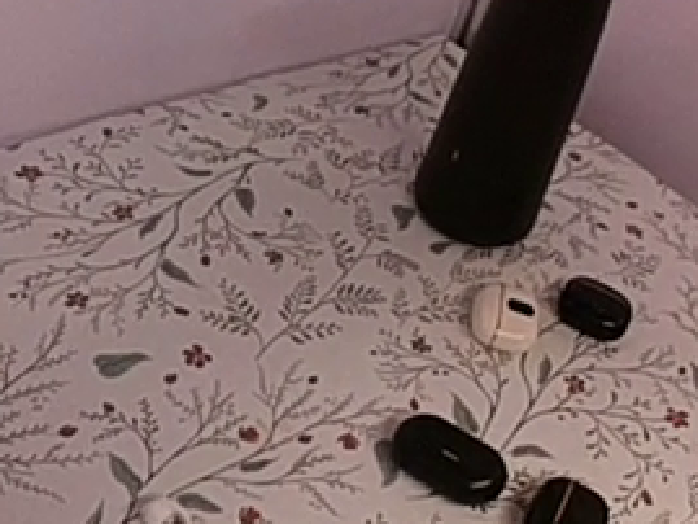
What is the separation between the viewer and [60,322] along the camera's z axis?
0.499 meters

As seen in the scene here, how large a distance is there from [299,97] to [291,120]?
39 mm

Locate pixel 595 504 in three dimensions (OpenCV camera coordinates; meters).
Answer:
(0.134, 0.136, 0.465)

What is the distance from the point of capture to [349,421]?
0.500 metres

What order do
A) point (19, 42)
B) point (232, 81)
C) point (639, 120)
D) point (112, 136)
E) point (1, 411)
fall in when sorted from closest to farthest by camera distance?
point (1, 411), point (19, 42), point (112, 136), point (232, 81), point (639, 120)

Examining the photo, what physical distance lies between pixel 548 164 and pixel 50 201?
349 millimetres

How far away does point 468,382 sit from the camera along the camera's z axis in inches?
21.44

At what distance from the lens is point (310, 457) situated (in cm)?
47.3

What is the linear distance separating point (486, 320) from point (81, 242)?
0.264 m

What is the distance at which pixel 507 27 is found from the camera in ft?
1.826

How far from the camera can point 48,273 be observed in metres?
0.525

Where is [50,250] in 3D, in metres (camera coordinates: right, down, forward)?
(-0.188, -0.005, 0.539)

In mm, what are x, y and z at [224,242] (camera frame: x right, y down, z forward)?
(-83, -13, 586)

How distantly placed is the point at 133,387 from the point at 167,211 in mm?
159

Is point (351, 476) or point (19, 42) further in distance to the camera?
point (19, 42)

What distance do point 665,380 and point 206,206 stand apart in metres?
0.342

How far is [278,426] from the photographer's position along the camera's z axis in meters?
0.484

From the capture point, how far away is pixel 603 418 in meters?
0.546

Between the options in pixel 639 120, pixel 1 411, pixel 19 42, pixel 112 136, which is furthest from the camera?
pixel 639 120

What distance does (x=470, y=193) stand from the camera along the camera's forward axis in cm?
62.4

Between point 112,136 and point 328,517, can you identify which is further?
point 112,136

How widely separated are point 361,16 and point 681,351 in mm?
426
